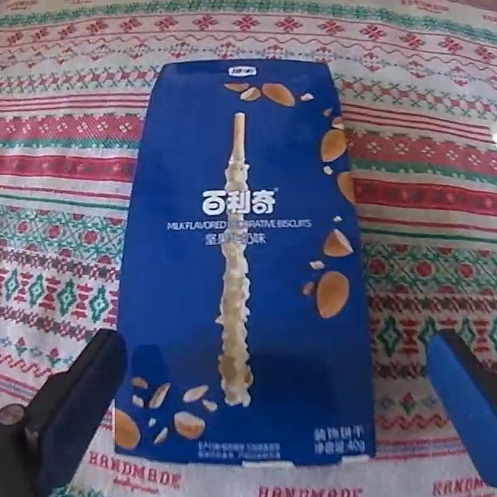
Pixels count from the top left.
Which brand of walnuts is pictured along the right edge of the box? They are almonds, not walnuts.
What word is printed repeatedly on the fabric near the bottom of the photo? HANDMADE
width of the blue biscuit box @ (242, 249), in centimeters? Leave out the unit. 8.6
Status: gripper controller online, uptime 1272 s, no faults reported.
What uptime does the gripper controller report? 1272 s
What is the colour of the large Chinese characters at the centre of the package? The large Chinese characters are white.
